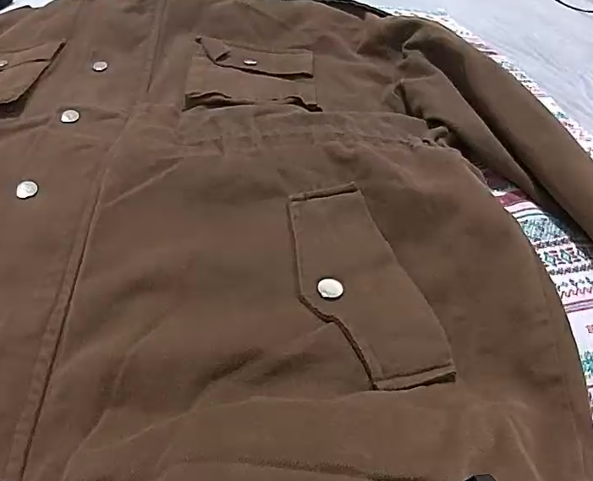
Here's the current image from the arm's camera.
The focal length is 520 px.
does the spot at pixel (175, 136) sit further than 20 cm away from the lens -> Yes.
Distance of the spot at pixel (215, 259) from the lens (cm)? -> 28.2 cm.
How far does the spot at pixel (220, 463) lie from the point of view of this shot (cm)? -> 17.1 cm.
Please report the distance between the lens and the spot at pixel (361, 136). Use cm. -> 38.8 cm.
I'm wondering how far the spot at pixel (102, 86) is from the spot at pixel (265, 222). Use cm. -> 23.3 cm.
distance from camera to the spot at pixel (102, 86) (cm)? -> 43.1 cm.
